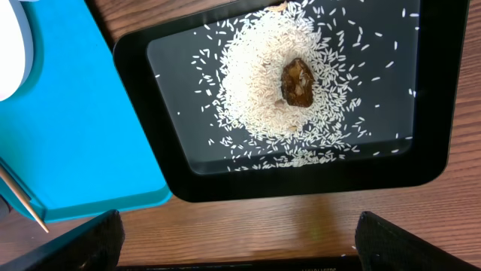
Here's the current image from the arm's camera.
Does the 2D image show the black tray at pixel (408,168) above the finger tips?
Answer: Yes.
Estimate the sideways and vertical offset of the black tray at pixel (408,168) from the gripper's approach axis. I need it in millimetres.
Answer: In the gripper frame, pointing the fingers straight at the black tray at pixel (408,168) calls for a shift of 169 millimetres to the right and 61 millimetres down.
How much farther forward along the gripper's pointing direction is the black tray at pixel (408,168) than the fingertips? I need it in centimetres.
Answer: Around 13.5 centimetres to go.
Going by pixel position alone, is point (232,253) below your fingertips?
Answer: Yes.
